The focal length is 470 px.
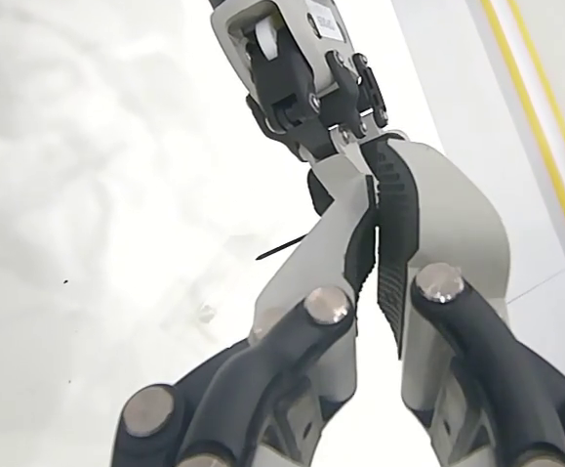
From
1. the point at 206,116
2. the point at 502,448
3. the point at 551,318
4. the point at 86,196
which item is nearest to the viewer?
the point at 502,448

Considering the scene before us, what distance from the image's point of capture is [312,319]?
0.09m

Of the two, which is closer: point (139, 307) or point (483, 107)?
point (139, 307)

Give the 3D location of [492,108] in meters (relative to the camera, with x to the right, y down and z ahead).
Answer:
(0.783, -0.444, 1.689)

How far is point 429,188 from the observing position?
0.11m

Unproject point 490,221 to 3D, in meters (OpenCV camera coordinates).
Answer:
(0.045, -0.001, 0.101)

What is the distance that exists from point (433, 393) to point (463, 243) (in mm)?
30

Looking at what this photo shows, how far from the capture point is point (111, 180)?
36.6 centimetres

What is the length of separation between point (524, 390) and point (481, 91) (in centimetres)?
183.4

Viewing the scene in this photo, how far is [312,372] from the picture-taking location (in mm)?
89

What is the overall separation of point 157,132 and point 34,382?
177mm

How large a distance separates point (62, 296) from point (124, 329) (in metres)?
0.04

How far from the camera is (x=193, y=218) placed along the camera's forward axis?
392 millimetres

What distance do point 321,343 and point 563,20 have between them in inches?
74.79

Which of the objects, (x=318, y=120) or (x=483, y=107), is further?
(x=483, y=107)

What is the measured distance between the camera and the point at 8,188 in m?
0.34

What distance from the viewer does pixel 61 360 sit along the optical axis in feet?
1.10

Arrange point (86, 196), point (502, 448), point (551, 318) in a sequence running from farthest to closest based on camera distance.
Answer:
point (551, 318), point (86, 196), point (502, 448)

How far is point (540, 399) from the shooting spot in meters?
0.07

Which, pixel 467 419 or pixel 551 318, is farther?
pixel 551 318

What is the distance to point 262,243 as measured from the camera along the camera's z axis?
41.7 centimetres

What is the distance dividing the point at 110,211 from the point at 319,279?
0.29 metres

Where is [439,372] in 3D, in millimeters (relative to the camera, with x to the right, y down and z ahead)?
(28, 27, 90)
